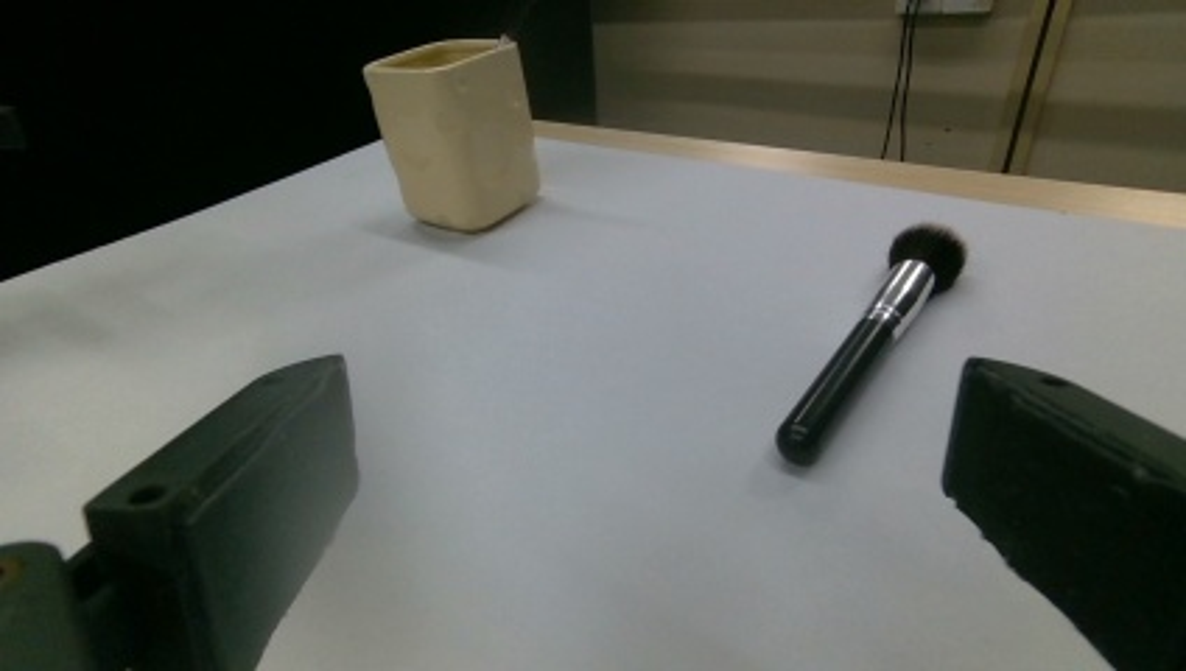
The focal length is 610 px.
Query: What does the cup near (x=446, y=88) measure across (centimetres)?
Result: 9.7 centimetres
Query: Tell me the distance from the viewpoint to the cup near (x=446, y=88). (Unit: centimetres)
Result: 35.7 centimetres
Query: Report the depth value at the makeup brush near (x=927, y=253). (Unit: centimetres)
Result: 28.7 centimetres
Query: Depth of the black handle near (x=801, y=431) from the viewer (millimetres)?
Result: 214 millimetres
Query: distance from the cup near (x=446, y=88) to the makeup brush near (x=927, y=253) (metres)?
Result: 0.276 metres
